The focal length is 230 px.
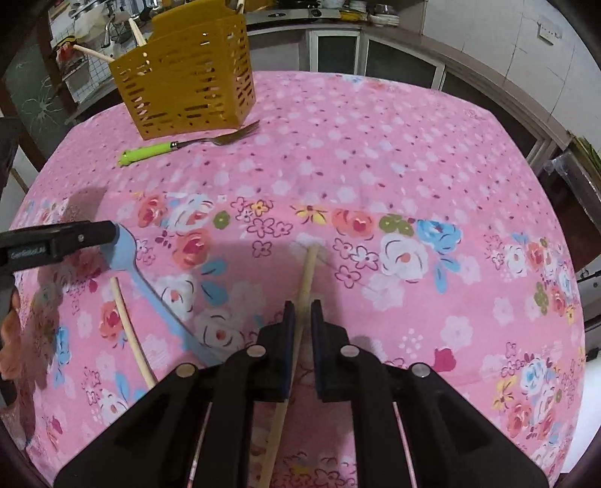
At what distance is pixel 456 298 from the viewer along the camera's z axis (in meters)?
0.131

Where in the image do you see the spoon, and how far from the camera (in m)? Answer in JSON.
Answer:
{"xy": [150, 289], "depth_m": 0.139}

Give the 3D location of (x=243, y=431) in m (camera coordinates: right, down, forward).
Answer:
(-0.014, 0.045, 0.041)

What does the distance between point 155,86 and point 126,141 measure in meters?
0.119

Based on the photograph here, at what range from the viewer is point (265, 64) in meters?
0.878

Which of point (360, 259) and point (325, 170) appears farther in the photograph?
point (325, 170)

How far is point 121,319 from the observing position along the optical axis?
0.415 ft

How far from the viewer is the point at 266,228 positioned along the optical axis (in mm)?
160

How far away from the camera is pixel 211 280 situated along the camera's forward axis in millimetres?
142

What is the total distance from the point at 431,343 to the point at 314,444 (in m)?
0.092

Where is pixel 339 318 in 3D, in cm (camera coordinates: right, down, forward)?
(2.2, 4.2, 13.0)

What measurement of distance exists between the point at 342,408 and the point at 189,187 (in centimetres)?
20.1

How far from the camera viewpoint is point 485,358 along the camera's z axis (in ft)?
0.354

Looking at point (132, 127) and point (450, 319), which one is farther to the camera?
point (132, 127)

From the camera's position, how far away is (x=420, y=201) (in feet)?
0.559

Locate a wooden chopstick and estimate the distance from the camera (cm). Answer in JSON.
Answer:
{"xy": [308, 270], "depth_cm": 14.4}

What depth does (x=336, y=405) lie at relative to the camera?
10.5cm

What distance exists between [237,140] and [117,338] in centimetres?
21.0

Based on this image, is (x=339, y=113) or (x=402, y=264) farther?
(x=339, y=113)
